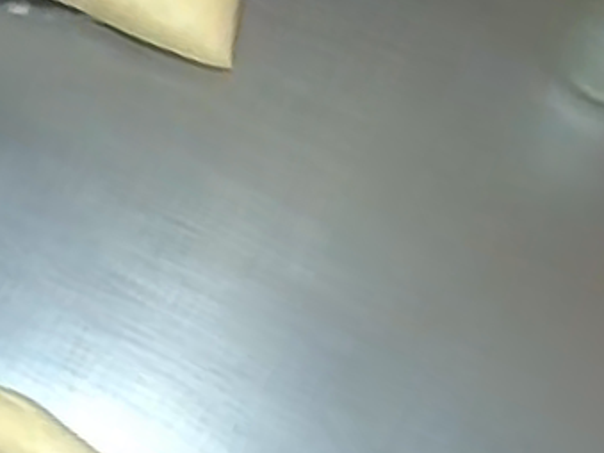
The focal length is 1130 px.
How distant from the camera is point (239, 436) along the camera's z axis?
620mm

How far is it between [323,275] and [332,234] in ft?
0.089

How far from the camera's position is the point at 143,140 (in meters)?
0.667

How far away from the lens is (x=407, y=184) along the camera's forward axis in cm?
70.2

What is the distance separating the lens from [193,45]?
0.673 metres

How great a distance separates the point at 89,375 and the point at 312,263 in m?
0.143

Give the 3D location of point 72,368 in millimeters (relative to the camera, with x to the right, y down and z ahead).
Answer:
(-124, 77, 610)

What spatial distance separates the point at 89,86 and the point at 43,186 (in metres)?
0.075

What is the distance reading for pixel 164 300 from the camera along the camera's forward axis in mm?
634

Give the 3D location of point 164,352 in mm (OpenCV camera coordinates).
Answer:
(-76, 69, 625)

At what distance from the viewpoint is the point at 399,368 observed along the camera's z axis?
0.647m

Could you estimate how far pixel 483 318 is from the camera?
669 mm

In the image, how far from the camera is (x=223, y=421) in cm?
62.1

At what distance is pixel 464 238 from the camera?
693mm

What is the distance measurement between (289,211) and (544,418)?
17.3 centimetres

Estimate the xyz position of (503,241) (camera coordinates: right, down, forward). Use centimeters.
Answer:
(11.3, 0.7, 69.7)

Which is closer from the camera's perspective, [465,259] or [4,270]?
[4,270]

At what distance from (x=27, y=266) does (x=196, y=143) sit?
0.422ft

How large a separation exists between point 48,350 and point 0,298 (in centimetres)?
3.9

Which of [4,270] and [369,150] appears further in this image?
[369,150]
